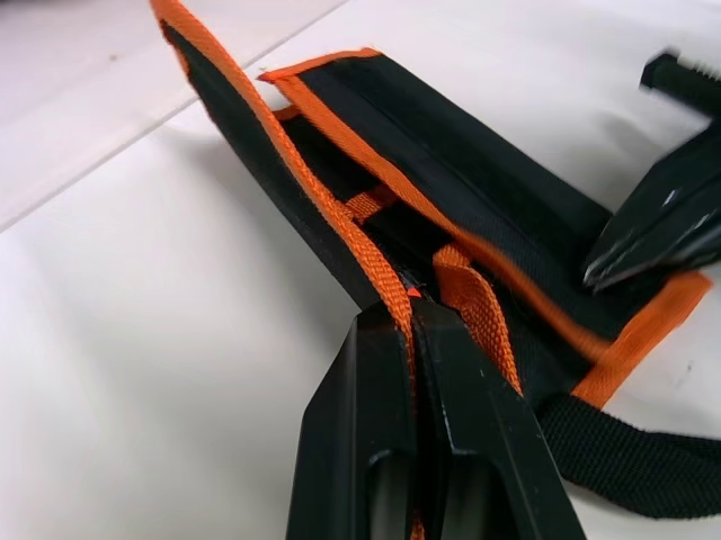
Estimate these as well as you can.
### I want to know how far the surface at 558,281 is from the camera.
Looks like 5.1 in.

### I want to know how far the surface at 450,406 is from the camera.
Looks like 2.4 in.

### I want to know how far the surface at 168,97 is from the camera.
Looks like 8.0 in.

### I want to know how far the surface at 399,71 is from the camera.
Looks like 7.8 in.

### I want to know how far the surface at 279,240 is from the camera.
Looks like 6.1 in.

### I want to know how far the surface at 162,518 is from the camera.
Looks like 4.2 in.

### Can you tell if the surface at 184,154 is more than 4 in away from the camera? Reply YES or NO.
YES

